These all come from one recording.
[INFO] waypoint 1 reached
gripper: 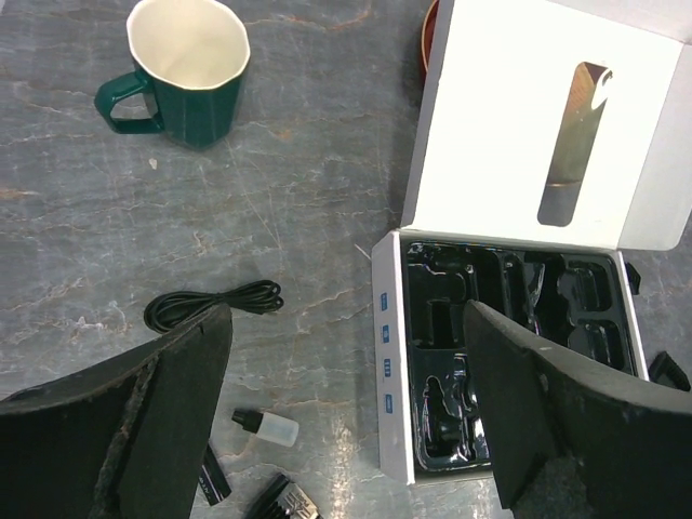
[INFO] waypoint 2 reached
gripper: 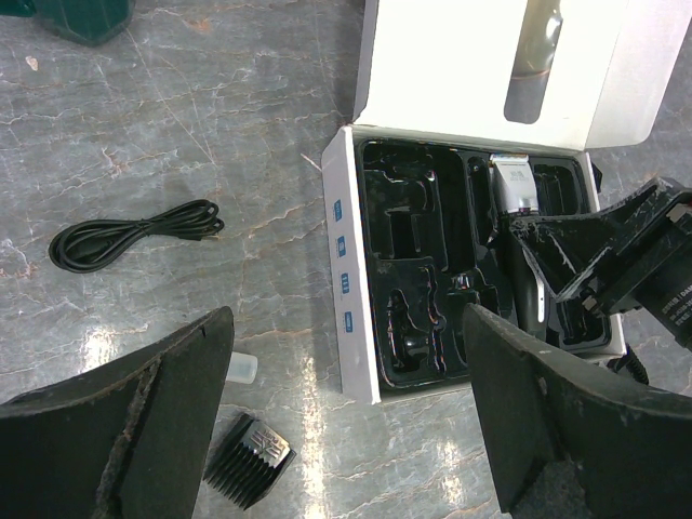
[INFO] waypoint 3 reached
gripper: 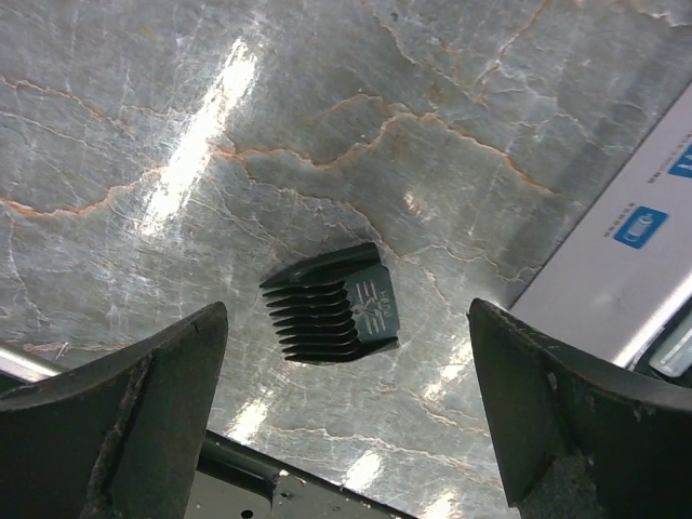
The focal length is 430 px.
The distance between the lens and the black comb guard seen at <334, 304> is 0.171 m.
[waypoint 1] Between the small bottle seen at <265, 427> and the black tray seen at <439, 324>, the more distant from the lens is the black tray.
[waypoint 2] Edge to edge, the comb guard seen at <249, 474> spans 0.049 m.
